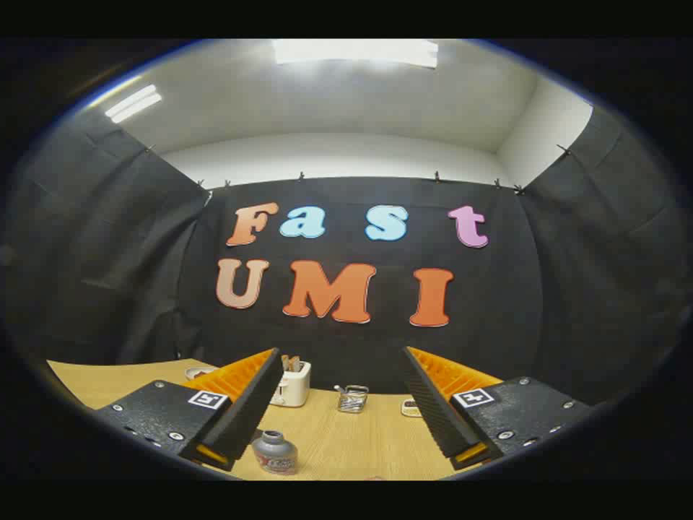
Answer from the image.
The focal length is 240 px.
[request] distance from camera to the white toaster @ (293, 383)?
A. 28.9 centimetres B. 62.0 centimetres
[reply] B
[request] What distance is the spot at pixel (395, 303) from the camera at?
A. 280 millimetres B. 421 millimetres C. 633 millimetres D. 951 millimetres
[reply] D
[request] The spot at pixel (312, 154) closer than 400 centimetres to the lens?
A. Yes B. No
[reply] A
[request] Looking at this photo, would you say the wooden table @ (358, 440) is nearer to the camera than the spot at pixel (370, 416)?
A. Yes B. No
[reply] A
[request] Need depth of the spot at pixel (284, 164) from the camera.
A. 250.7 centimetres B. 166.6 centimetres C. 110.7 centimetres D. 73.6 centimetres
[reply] B
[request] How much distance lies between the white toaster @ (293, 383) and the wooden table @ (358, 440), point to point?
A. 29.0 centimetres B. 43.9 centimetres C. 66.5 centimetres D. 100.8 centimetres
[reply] A
